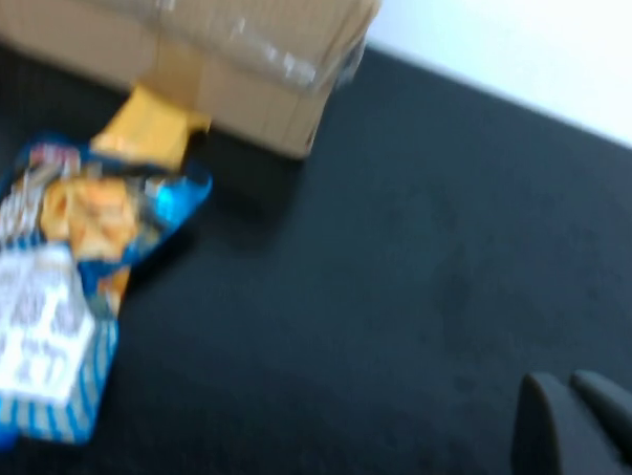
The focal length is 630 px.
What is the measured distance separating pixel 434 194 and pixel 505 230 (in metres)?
0.073

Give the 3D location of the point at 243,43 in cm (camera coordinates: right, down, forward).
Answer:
(-5.0, -13.4, 43.8)

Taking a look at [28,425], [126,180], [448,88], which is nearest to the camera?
[28,425]

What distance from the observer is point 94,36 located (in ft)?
1.563

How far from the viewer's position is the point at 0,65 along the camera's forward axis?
0.491 m

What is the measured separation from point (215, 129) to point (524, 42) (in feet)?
1.044

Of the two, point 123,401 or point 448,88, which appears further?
point 448,88

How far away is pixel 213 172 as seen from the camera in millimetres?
504

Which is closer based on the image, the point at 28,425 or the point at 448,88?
the point at 28,425

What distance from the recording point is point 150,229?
1.401 feet

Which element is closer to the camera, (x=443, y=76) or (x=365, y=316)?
(x=365, y=316)

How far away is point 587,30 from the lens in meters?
0.600

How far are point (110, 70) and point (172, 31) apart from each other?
82 mm

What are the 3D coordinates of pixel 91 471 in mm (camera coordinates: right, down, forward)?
(-134, 140, 377)

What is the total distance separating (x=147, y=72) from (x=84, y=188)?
0.128m

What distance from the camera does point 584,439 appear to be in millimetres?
90

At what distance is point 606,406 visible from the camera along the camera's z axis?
10.1cm

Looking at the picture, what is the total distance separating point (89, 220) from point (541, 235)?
395mm

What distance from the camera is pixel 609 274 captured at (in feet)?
1.938

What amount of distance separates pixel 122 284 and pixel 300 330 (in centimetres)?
13.1

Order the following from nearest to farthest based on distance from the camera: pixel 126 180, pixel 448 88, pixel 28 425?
1. pixel 28 425
2. pixel 126 180
3. pixel 448 88

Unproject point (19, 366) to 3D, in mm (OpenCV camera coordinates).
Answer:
(-165, 72, 351)

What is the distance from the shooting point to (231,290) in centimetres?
46.0
